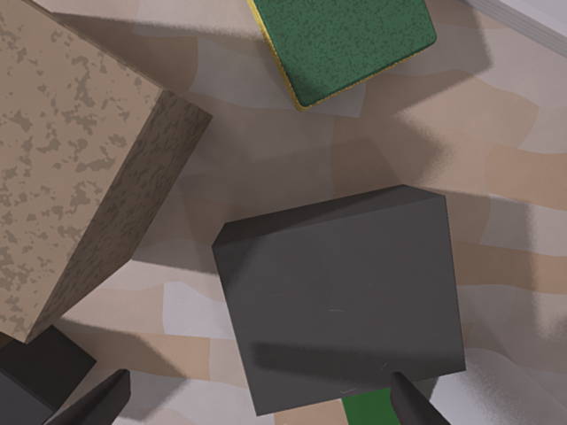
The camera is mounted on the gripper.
Give the depth of the cube located at (39, 376) relative to the camera.
Answer: The camera is 15.9 centimetres from the cube located at (39, 376).
Tell me how much more distant point (512, 94) is than the box located at (342, 296).
Answer: Around 3.2 centimetres, I think.
Is it the case that point (55, 391) is closer to the camera than point (159, 336)?
Answer: Yep.
how far apart the box located at (342, 296) and the cube located at (39, 376)
Answer: Estimated: 14.7 centimetres.
